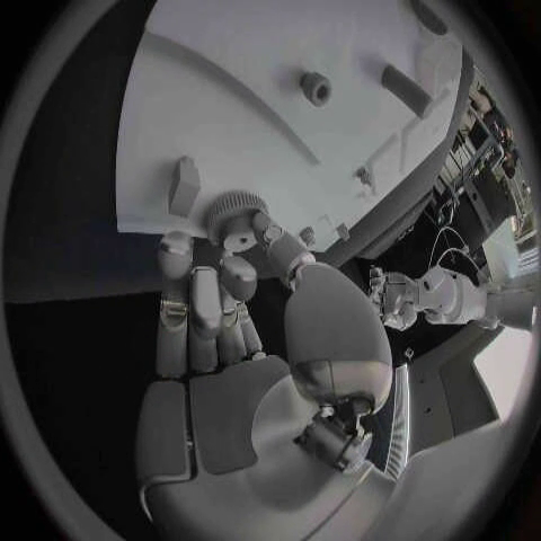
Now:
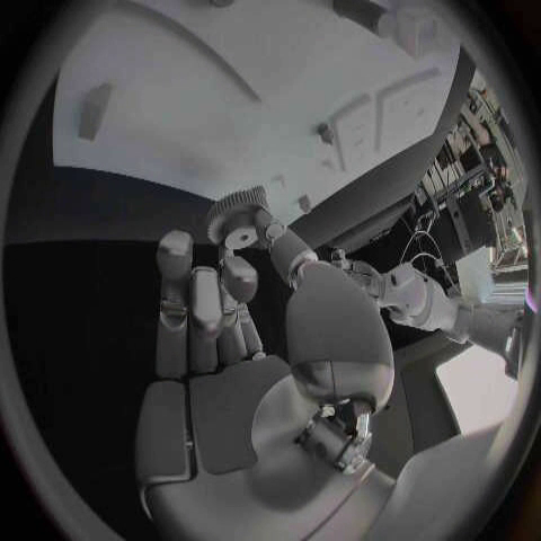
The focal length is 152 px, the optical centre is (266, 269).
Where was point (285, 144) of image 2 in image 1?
[331, 190]
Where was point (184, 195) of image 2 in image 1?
hidden
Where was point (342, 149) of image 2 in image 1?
[374, 181]
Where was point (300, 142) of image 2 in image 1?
[343, 186]
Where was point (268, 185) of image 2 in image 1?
[315, 223]
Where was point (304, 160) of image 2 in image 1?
[345, 198]
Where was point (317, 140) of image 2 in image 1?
[356, 181]
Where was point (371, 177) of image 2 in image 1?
[396, 191]
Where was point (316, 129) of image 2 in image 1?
[355, 173]
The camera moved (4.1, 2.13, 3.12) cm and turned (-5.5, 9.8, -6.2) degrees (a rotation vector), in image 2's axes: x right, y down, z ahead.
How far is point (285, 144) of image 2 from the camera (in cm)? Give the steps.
Same point in image 1: (331, 190)
Lens distortion: too large to triangulate
Depth ≈ 14.6 cm
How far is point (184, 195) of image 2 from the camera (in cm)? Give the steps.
Same point in image 1: hidden, so can't triangulate
Depth ≈ 16.3 cm
